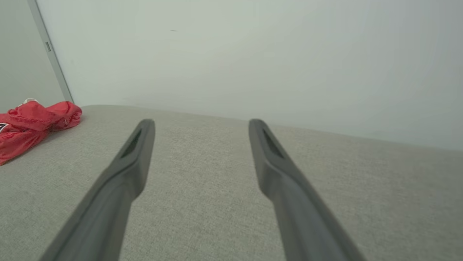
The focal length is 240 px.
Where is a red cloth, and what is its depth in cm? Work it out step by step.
Pixel: (20, 126)
Opposite edges: (15, 108), (35, 145)
Size in pixels = √((35 - 15)² + (145 - 108)²) = 42 px
Actual size ≈ 8.0 cm
Distance = focal length · actual size / size in pixels = 240 · 8.0 / 42 = 45.7 cm
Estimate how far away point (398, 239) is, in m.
0.206
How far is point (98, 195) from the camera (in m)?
0.071
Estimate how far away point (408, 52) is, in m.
0.442
